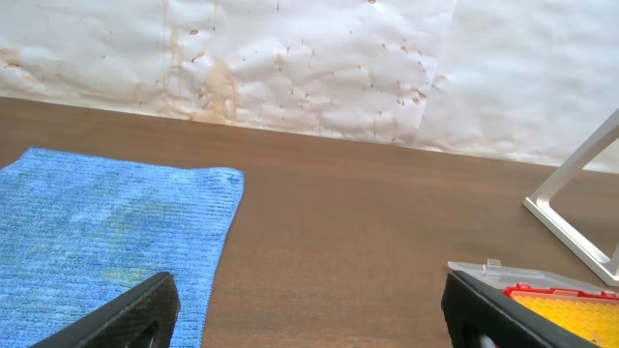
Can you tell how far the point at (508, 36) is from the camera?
21.7 inches
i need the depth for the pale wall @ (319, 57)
21.9 inches
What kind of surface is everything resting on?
Everything is resting on a brown, wood-look tabletop.
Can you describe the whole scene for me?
A folded-flat blue cloth lies on the left of a brown table, and a white sheet-like backing with brownish stains runs behind it. On the right are part of a pale metal frame and a red and yellow container with a clear lid. Two dark gripper fingers poke in from the bottom corners.
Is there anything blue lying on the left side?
Yes, a blue cloth.
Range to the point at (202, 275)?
11.6 inches
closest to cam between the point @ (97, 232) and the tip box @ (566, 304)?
the tip box
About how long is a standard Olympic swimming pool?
50 metres
